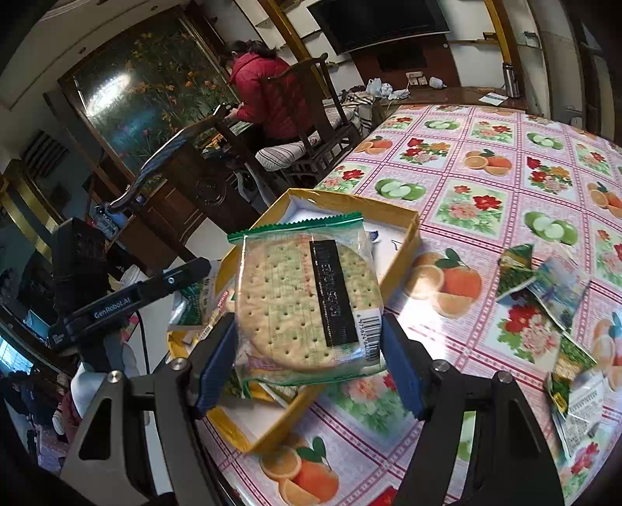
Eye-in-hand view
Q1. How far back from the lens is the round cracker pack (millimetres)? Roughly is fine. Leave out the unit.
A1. 107

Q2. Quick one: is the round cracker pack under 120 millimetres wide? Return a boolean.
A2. true

